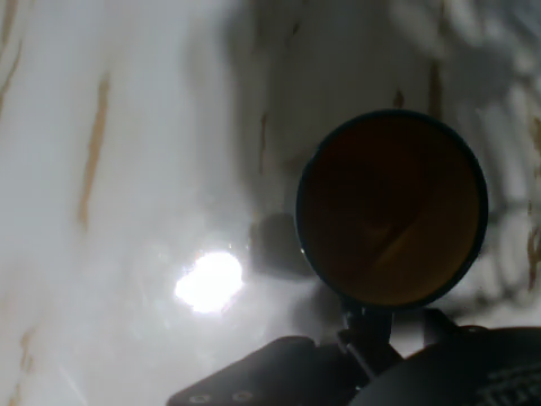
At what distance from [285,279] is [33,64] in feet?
0.619

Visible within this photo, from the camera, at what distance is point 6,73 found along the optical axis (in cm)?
30.0

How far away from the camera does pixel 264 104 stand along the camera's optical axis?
1.003 ft

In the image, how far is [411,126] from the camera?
221mm

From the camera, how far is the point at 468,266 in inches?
8.09

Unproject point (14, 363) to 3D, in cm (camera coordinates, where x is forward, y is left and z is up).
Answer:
(30.1, 14.5, -9.1)

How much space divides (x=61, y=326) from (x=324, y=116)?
0.195 metres

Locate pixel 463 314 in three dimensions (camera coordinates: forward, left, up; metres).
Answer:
(0.311, -0.121, -0.070)

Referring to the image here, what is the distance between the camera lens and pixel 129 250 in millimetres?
303

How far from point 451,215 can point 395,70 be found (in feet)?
0.364

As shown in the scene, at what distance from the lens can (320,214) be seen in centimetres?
30.4

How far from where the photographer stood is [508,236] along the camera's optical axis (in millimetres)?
312

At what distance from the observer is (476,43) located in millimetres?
311

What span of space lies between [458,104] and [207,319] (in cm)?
20.2

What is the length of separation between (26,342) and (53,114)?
0.426ft

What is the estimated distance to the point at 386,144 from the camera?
0.923 ft

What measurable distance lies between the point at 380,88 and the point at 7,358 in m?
0.267

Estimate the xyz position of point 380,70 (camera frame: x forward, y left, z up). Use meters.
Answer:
(0.309, -0.067, 0.081)
